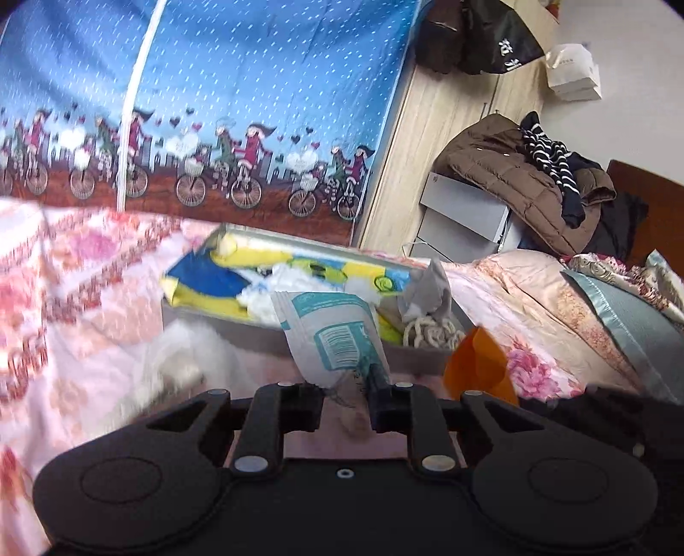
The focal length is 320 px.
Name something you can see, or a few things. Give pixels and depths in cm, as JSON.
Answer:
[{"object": "grey cloth", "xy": [427, 291], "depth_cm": 33.6}, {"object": "brown coat", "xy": [513, 180], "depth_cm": 79.0}, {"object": "floral pink bedspread", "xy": [86, 299], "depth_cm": 25.5}, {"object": "grey box", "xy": [265, 334], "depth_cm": 28.0}, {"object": "blue bicycle-print curtain", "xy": [213, 107], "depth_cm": 76.5}]

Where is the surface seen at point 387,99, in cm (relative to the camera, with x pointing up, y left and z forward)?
(69.8, -14.7, 98.7)

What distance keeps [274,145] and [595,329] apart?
1.03 meters

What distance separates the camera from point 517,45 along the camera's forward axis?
69.0 cm

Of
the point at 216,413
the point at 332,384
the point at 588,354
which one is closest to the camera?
the point at 216,413

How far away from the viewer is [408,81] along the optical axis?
96.8 centimetres

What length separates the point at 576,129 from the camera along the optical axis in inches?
38.70

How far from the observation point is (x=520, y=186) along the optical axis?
0.78 m

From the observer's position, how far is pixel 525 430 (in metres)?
0.07

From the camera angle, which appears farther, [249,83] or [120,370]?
[249,83]

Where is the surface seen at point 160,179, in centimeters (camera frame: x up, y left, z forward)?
(35.0, 56.4, 81.0)

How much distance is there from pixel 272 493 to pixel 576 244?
95.9 cm

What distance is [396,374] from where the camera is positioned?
1.046 feet

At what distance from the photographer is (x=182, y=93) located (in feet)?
2.31

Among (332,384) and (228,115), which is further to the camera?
(228,115)

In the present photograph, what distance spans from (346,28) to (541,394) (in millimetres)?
1126

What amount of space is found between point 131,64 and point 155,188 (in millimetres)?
419

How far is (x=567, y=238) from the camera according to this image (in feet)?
2.37
